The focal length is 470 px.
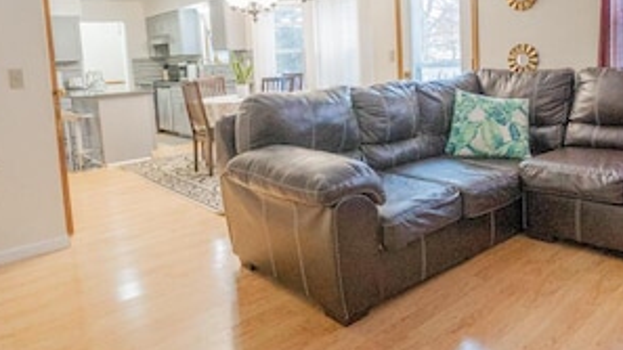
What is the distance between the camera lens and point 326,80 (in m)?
5.60

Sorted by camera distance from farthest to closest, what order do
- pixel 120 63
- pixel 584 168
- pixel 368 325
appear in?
pixel 120 63, pixel 584 168, pixel 368 325

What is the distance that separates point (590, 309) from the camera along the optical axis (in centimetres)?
208

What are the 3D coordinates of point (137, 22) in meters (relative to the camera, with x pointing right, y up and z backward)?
(-3.21, 2.89, -8.65)

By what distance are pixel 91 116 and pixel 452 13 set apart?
4303mm

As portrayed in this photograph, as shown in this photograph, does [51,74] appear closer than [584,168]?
No

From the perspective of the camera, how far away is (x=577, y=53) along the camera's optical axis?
324cm

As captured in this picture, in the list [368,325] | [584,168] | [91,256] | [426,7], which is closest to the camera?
[368,325]

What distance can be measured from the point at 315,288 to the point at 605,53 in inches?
101

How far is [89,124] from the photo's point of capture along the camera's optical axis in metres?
6.17

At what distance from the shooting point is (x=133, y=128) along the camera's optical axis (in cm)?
588

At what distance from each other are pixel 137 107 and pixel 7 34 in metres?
2.97

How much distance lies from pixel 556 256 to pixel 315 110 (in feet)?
5.05

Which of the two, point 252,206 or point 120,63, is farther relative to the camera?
point 120,63

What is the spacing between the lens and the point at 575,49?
10.6ft

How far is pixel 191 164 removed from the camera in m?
5.44

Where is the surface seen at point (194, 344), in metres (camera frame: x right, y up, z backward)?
(-0.47, -0.67, -2.11)

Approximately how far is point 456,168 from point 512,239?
0.55 metres

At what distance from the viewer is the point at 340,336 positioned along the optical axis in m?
2.06

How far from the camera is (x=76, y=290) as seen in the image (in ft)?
8.87

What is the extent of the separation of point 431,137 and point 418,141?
0.12 metres

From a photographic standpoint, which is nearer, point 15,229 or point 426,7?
point 15,229

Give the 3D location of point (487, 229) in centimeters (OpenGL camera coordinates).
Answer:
(99, -28, -267)
